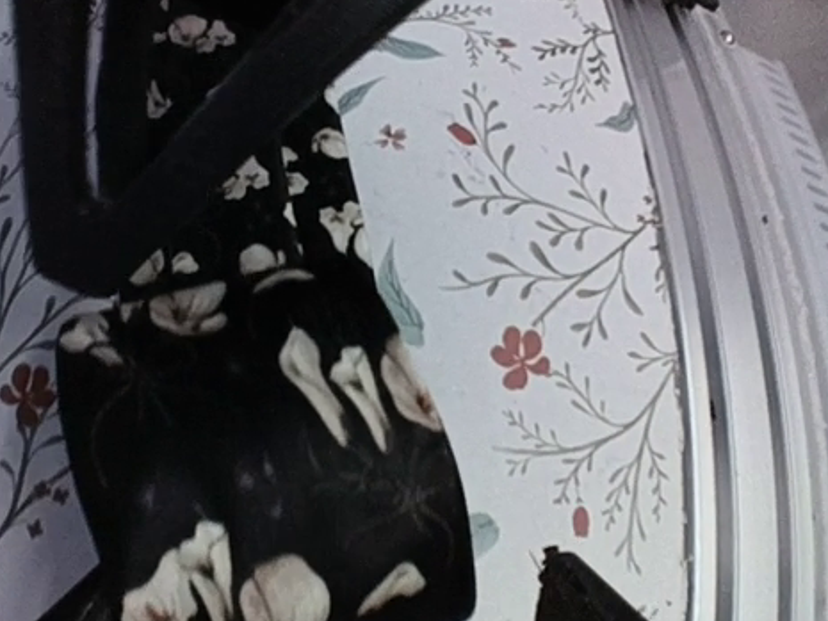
In the wrist camera view, aligning the jaws with the black floral cloth located at <271, 497> takes a move of 1.1 cm to the left and 2.0 cm up.
Relative to the camera, the black floral cloth located at <271, 497> sits at a depth of 8.7 cm.
